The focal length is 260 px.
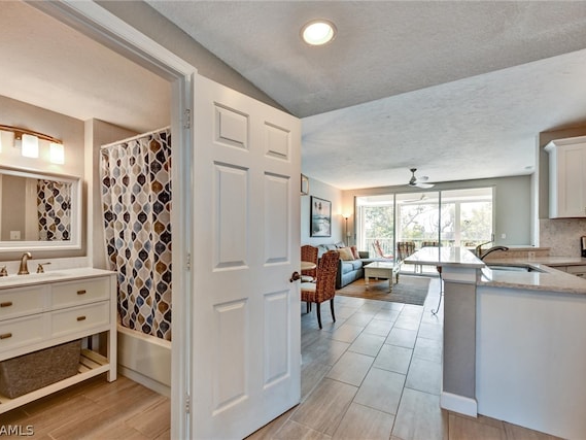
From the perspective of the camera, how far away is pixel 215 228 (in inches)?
57.4

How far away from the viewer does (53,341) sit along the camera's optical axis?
6.17 ft

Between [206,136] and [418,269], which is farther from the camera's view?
[418,269]

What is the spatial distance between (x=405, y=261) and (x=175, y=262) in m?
1.75

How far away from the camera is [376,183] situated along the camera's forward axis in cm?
750

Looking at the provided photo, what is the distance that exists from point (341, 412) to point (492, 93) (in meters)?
3.04

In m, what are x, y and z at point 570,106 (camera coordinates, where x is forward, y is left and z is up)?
(2.72, -2.82, 1.15)

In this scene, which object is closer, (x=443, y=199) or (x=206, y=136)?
(x=206, y=136)

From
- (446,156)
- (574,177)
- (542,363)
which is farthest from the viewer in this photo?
(446,156)

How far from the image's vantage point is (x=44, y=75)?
1.86 m

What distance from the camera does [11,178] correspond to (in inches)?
84.1

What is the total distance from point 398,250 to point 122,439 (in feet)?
22.9

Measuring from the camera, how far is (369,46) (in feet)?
4.98

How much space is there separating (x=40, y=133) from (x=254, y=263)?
233cm

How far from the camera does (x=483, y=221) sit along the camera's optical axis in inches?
270

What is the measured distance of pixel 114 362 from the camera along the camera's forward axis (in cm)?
225

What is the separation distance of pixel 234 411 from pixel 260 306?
1.96 feet

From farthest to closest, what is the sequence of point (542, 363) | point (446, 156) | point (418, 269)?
point (418, 269), point (446, 156), point (542, 363)

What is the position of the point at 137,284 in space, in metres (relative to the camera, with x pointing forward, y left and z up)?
(2.31, 1.37, -0.57)

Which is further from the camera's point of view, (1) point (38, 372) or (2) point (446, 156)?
(2) point (446, 156)

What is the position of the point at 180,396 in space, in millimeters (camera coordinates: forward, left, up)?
(1393, 593, -929)

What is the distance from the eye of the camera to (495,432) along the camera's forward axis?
1680 mm

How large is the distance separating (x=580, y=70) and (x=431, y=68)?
57.8 inches
